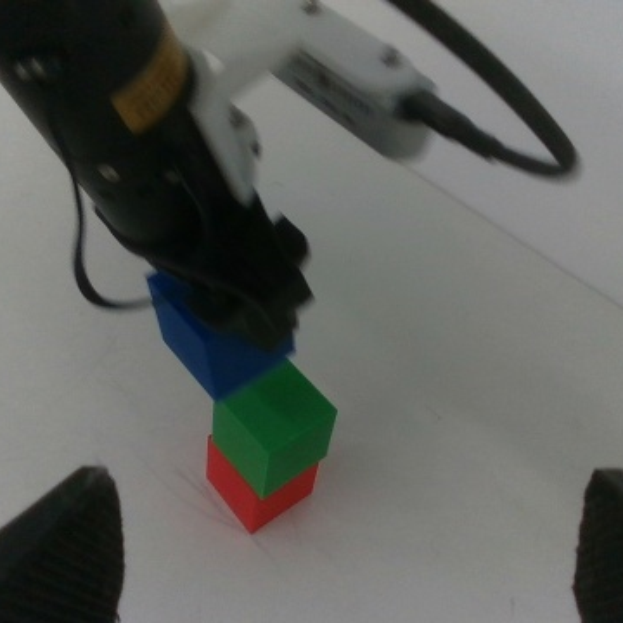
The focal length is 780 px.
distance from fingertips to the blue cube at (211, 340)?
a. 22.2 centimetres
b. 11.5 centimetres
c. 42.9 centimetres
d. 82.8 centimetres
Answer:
a
